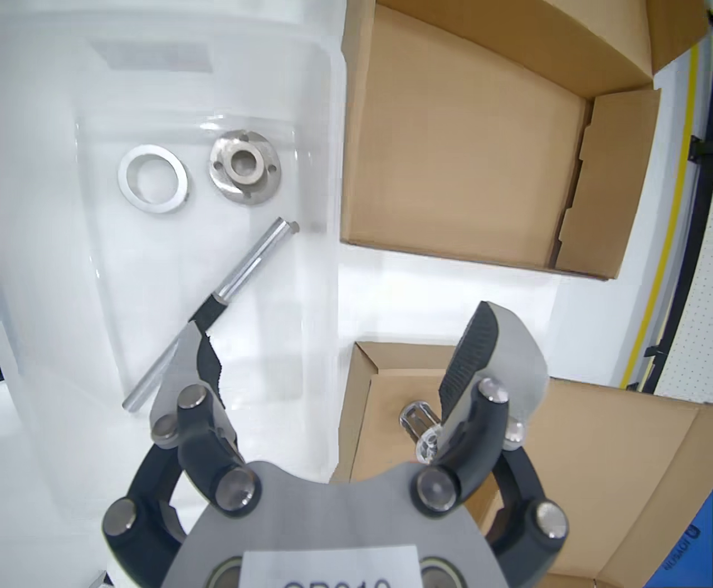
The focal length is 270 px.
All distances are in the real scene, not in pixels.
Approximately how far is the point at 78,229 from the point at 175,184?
3.37 inches

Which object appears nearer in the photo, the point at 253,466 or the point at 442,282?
the point at 253,466

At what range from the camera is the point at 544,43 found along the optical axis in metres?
0.22

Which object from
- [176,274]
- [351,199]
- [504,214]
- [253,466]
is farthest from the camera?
[504,214]

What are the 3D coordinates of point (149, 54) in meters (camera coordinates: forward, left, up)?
(0.188, 0.154, 0.187)

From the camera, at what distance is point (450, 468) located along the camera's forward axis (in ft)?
0.20

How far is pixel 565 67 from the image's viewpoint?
0.25 m

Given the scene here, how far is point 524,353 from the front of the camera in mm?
83

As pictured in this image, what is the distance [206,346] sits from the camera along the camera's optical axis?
0.10 metres

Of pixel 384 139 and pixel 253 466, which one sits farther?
pixel 384 139

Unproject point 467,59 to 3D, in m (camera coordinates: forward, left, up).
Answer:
(0.247, -0.120, 0.234)

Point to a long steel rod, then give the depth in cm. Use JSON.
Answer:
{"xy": [250, 268], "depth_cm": 25.1}

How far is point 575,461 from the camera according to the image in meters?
0.29

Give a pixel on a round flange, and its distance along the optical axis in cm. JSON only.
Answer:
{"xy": [243, 166], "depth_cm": 22.7}

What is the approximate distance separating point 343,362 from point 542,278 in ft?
0.94

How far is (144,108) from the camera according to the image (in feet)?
0.65

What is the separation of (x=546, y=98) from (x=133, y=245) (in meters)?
0.46

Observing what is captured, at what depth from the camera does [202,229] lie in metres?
0.23

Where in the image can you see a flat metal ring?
(151, 179)

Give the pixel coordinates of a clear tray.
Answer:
(54,268)

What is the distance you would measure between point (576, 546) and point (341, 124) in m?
0.59
